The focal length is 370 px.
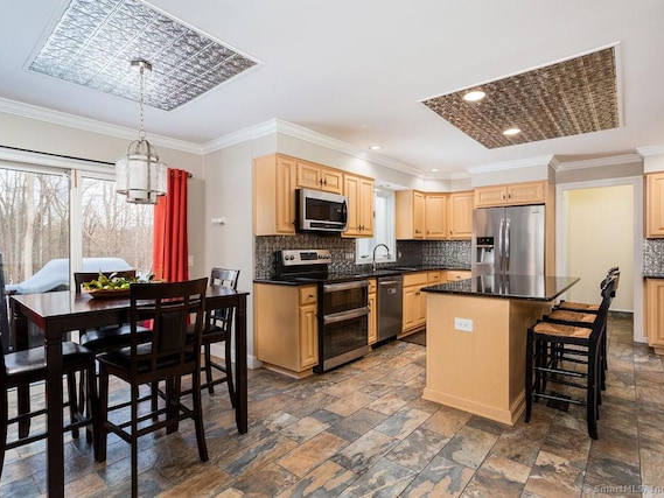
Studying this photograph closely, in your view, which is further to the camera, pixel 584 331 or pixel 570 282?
pixel 570 282

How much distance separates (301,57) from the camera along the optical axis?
95.3 inches

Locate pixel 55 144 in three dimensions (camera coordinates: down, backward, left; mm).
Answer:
(-949, -3338, 2498)

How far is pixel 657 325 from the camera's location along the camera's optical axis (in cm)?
427

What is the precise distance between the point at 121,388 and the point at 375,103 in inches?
132

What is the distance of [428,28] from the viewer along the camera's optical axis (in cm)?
211

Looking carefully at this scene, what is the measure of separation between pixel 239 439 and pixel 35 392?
2.13m

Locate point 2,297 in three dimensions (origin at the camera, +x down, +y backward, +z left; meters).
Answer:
(0.42, -3.20, 2.85)

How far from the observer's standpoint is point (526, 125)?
3774mm

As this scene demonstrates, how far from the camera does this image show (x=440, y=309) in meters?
2.94

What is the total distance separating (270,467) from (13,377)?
140 cm

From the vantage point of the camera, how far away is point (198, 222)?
4389 millimetres

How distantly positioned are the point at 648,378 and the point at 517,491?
260cm

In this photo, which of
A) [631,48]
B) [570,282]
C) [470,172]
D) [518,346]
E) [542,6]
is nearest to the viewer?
[542,6]

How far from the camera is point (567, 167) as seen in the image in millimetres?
5321

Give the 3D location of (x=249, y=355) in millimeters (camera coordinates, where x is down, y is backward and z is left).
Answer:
(1104, -3847, 861)

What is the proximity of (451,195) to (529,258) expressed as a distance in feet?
5.80

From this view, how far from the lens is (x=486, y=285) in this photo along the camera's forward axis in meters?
3.17

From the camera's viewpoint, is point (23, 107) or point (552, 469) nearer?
point (552, 469)

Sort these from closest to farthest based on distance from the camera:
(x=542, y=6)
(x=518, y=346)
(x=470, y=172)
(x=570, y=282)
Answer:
(x=542, y=6) → (x=518, y=346) → (x=570, y=282) → (x=470, y=172)

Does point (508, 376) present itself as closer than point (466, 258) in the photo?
Yes

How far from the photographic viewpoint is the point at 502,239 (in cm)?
518

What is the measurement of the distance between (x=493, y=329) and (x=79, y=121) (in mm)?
4015
